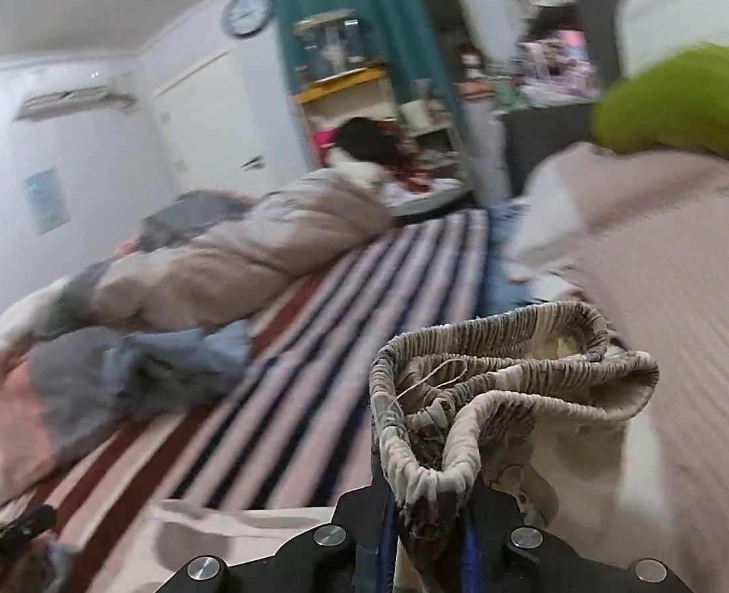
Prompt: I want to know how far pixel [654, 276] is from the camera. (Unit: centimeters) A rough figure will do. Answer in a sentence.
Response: Pixel [654, 276] is at a depth of 37 centimeters.

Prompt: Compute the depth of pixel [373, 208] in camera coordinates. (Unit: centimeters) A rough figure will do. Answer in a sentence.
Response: The distance from the camera to pixel [373, 208] is 118 centimeters.

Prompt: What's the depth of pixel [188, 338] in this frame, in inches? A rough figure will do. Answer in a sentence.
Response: From the lens, pixel [188, 338] is about 23 inches away.

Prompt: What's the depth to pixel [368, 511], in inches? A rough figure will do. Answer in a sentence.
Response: From the lens, pixel [368, 511] is about 3 inches away.

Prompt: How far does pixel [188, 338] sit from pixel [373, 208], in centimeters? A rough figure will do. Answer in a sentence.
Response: The distance from pixel [373, 208] to pixel [188, 338] is 72 centimeters.

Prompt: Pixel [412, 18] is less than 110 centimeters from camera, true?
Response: no

